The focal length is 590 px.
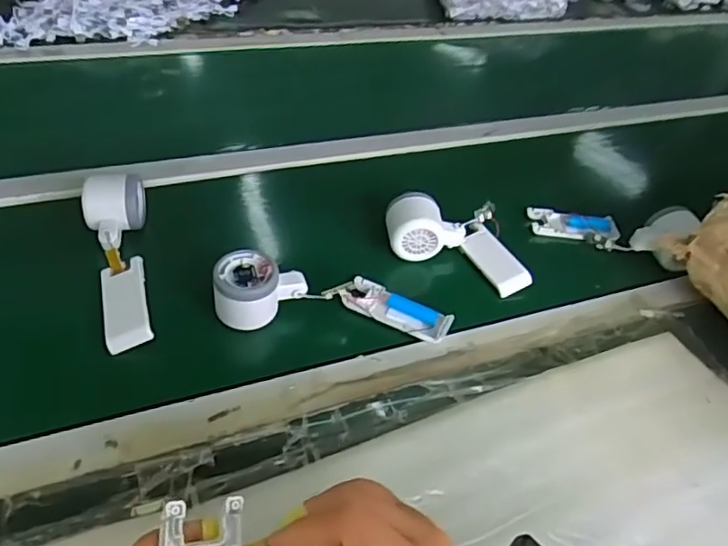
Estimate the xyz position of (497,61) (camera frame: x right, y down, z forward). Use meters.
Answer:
(0.289, -0.461, 1.278)

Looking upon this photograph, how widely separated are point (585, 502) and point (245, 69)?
0.841 meters

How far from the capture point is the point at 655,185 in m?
1.752

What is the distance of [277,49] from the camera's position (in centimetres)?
101.8

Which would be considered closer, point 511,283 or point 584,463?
point 584,463

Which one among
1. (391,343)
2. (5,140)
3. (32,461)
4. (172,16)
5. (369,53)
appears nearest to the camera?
(32,461)

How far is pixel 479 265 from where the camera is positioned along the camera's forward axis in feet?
2.097

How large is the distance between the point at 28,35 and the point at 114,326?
2.067 ft

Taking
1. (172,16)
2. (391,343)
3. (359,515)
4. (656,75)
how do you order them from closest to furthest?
(359,515) < (391,343) < (172,16) < (656,75)

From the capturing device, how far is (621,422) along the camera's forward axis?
19.69 inches

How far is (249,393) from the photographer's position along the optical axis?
48.8 centimetres

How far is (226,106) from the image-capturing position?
1.009 m

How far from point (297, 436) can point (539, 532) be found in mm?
194

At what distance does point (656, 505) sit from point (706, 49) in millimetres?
1228

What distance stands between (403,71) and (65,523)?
109.5cm

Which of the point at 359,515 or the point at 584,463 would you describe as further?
the point at 584,463

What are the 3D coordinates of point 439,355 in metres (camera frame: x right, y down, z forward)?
(0.068, 0.074, 0.540)

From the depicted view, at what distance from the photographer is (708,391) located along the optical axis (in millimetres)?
558

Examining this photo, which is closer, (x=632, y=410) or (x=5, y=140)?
(x=632, y=410)

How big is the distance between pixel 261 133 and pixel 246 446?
0.757 meters

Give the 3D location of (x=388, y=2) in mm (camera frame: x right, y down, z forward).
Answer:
(51, -580, 1243)

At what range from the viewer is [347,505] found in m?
0.277

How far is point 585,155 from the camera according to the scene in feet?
6.490
